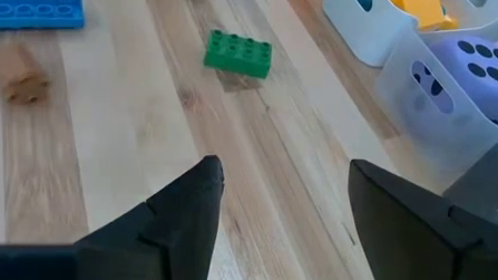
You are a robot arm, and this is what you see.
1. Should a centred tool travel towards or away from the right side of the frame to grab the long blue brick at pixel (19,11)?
Away from.
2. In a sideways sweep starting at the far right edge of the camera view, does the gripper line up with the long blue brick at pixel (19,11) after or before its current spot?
After.
